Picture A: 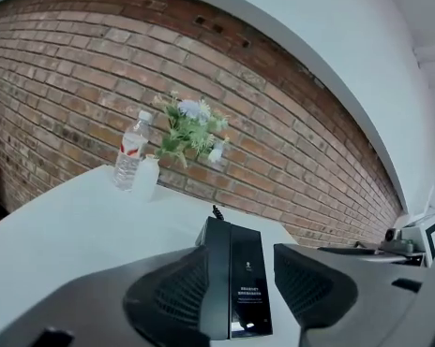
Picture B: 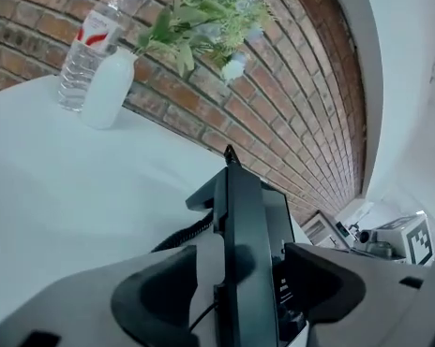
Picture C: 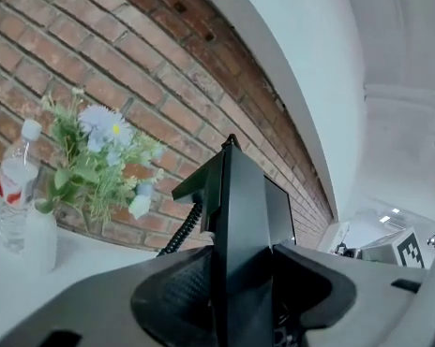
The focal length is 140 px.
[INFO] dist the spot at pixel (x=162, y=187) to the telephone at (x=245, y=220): 335mm
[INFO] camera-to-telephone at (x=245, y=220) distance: 100mm
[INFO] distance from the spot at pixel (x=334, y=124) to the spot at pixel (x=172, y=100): 771mm
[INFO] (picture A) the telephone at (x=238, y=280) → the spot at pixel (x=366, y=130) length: 938mm
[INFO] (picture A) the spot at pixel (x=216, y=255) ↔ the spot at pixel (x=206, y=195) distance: 367mm
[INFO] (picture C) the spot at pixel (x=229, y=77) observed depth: 396mm
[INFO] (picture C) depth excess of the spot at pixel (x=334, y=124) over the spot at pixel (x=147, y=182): 340mm
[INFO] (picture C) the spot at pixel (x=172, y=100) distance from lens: 341mm
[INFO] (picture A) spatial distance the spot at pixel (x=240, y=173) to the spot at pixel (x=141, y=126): 381mm
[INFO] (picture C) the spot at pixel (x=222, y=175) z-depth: 112mm
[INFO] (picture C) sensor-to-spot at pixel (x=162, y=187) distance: 387mm
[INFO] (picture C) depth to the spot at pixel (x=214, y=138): 435mm
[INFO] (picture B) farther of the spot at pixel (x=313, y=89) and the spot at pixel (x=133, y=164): the spot at pixel (x=313, y=89)
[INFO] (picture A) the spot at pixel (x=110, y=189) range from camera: 366mm
